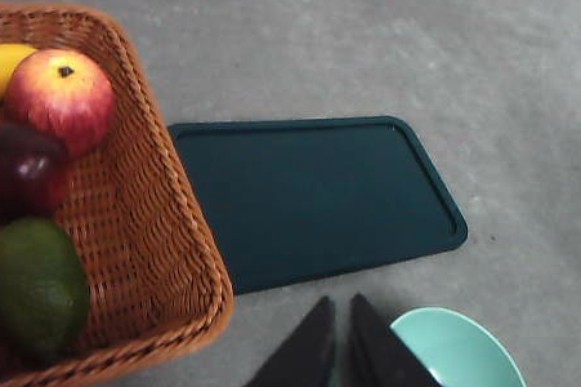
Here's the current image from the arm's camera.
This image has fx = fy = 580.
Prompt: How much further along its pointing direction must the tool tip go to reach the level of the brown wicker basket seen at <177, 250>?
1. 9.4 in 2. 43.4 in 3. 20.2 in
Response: 1. 9.4 in

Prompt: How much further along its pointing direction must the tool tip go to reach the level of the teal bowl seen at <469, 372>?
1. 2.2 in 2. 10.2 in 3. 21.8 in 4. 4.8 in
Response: 2. 10.2 in

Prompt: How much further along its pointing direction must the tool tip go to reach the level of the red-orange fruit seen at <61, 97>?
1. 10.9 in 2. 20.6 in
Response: 1. 10.9 in

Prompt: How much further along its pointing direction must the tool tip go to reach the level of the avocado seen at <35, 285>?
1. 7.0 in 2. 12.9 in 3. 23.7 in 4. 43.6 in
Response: 1. 7.0 in

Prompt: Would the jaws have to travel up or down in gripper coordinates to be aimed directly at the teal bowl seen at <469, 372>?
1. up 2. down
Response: 2. down

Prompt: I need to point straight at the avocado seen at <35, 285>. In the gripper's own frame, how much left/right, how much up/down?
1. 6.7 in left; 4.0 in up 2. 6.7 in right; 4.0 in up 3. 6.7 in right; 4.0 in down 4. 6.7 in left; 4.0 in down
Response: 4. 6.7 in left; 4.0 in down

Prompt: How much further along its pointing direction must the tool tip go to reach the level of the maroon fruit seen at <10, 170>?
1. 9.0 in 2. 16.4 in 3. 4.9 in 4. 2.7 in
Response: 1. 9.0 in

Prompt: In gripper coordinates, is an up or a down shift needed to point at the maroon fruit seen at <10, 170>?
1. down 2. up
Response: 1. down

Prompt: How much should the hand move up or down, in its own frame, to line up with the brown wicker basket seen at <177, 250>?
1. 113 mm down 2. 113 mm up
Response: 1. 113 mm down

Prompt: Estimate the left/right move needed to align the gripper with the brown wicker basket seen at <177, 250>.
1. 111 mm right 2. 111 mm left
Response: 2. 111 mm left

